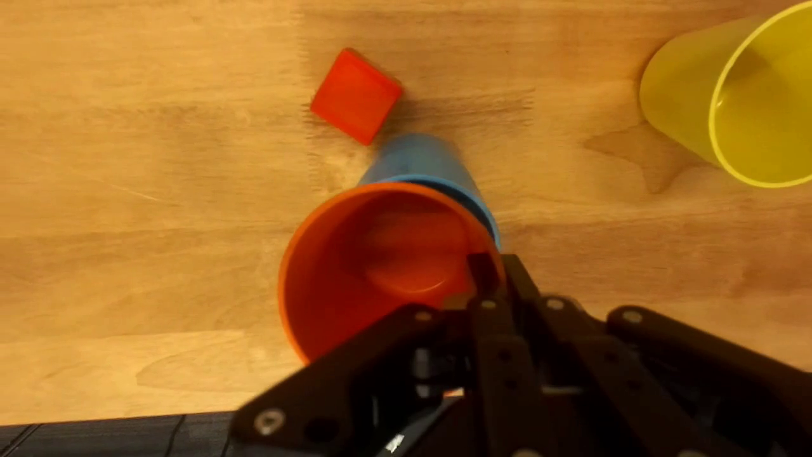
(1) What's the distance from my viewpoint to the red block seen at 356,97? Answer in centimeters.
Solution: 24.4 cm.
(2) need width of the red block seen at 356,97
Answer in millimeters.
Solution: 36 mm.
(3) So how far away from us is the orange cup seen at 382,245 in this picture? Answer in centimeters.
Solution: 22.5 cm.
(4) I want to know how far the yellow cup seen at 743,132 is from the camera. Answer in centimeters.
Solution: 25.4 cm.
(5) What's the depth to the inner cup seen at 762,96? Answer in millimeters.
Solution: 253 mm.
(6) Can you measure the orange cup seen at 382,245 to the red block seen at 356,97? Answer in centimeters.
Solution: 8.0 cm.
